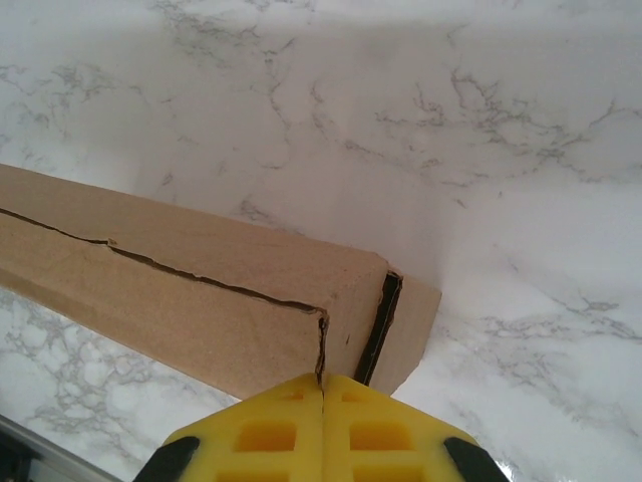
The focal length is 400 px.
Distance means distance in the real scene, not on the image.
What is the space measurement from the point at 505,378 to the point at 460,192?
0.390 feet

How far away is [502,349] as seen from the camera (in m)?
0.243

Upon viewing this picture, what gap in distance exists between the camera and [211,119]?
1.092 feet

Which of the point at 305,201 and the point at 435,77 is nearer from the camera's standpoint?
the point at 435,77

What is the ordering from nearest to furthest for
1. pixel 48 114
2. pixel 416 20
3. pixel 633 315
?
pixel 633 315 < pixel 416 20 < pixel 48 114

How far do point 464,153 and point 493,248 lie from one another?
0.064m

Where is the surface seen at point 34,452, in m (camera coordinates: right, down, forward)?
(-0.291, 0.211, 0.398)

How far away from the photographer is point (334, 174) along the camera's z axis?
0.289m

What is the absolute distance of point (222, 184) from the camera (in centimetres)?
32.6

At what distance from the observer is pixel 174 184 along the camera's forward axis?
0.345m

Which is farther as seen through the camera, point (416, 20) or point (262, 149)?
point (262, 149)

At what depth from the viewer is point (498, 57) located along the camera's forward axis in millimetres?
250

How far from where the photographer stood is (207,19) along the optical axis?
0.339 m

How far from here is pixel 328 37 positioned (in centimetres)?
29.5

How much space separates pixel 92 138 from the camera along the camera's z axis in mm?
386

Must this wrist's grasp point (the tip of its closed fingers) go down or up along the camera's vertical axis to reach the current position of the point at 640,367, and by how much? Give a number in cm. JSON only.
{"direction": "down", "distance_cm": 3.2}

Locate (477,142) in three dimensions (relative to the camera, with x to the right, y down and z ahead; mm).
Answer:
(101, -66, 253)

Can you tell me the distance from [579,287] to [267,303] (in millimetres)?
209

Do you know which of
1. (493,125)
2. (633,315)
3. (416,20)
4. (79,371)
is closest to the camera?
(633,315)

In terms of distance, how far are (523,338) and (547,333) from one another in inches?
0.54

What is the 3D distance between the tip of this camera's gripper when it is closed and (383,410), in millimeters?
23

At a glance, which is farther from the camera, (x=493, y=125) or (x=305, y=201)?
(x=305, y=201)

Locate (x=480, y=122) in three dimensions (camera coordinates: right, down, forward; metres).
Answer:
(0.103, -0.079, 0.252)

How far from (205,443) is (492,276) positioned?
0.224 metres

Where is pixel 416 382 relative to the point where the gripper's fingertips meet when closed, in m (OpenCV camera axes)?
(0.063, 0.055, 0.167)

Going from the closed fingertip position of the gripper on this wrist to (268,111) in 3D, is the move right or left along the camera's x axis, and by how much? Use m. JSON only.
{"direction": "left", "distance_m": 0.042}

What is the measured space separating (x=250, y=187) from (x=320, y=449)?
272 mm
